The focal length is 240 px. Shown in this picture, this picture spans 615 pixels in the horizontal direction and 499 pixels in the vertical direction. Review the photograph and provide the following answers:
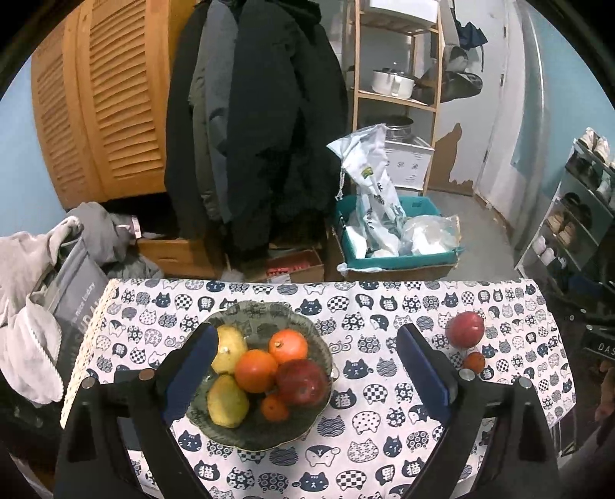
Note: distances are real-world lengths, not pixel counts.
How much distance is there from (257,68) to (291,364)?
0.556 metres

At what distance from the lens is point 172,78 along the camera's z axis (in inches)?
15.05

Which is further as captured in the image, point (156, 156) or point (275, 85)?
point (156, 156)

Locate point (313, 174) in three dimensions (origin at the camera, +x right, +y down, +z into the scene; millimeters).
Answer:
(21, -216, 580)

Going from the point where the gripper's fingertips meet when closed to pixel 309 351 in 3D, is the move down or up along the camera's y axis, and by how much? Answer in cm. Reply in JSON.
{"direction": "down", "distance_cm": 10.8}

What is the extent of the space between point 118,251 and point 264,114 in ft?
2.116

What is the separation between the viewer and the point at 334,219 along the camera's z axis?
0.673m

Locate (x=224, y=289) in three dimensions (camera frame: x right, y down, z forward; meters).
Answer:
(-0.160, 0.061, 0.443)

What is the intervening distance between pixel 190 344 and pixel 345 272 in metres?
0.515

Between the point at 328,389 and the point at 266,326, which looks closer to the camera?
the point at 328,389

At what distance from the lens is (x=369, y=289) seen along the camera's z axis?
1.445 ft

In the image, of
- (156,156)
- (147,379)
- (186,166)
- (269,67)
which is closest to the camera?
(147,379)

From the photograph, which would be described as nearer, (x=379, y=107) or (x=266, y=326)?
(x=266, y=326)

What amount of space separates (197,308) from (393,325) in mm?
374

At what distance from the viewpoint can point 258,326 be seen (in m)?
0.409

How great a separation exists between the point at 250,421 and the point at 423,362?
12.25 inches

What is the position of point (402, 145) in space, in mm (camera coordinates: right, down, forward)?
(310, -363, 648)

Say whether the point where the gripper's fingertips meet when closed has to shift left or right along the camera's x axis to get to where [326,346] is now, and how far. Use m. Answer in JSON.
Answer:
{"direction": "right", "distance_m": 0.031}

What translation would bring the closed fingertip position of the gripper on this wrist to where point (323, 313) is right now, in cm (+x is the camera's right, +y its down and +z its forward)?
(3.3, 6.4, 29.0)

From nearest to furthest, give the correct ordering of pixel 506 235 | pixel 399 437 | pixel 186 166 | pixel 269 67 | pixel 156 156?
pixel 399 437 → pixel 269 67 → pixel 186 166 → pixel 156 156 → pixel 506 235

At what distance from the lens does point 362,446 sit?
0.242 meters

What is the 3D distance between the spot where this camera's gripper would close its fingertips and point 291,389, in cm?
18.6

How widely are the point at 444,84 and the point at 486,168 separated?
127.3cm

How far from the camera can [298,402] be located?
0.258 metres

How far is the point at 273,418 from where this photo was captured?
26.9 cm

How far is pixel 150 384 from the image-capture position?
62 millimetres

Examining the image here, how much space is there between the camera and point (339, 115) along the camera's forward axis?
548 millimetres
